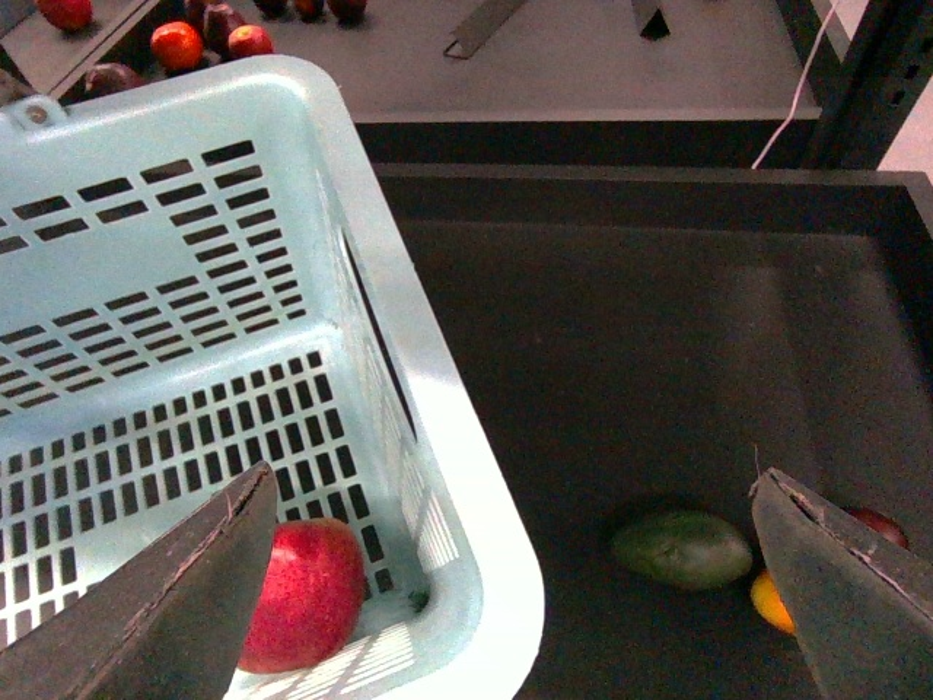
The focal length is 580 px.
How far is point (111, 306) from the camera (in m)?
0.342
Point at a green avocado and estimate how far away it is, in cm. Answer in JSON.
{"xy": [684, 547], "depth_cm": 42.6}
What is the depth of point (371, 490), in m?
0.366
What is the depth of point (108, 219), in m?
0.298
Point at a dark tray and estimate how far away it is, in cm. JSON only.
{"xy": [656, 366], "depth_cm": 58.7}
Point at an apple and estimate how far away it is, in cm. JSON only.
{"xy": [308, 591], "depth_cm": 27.7}
